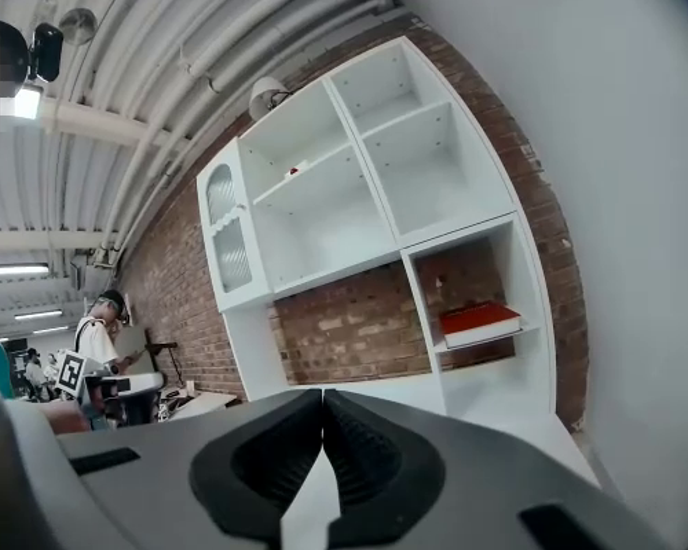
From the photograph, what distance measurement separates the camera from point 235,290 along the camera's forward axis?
68.4 cm

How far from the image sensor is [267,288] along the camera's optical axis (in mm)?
622

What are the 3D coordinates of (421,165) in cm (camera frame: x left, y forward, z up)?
(-27.8, 68.6, 38.7)

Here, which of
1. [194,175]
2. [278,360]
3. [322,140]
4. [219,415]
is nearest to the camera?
[219,415]

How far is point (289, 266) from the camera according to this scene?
760mm

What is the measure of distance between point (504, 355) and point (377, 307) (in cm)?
51.8

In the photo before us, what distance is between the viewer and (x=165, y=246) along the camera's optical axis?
60.09 inches

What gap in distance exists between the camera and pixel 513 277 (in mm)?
485

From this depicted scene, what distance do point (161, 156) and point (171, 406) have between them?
1.764 m

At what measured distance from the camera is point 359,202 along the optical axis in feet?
2.538

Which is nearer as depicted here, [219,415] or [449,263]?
[219,415]

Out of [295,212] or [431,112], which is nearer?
[431,112]

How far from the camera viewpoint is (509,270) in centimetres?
50.1

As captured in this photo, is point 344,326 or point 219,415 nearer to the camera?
point 219,415

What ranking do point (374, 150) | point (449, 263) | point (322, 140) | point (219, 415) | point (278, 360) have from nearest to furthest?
point (219, 415) < point (374, 150) < point (449, 263) < point (322, 140) < point (278, 360)

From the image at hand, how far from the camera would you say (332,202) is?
0.815 meters

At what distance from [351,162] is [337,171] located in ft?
0.172

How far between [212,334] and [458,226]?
5.027ft

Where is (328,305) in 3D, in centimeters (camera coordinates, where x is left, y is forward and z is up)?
(6.9, 90.6, -13.7)

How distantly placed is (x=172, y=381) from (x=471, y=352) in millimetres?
2543

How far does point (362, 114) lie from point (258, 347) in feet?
3.571

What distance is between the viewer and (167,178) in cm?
129.5

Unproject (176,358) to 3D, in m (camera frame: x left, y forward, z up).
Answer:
(1.560, 1.495, -0.764)
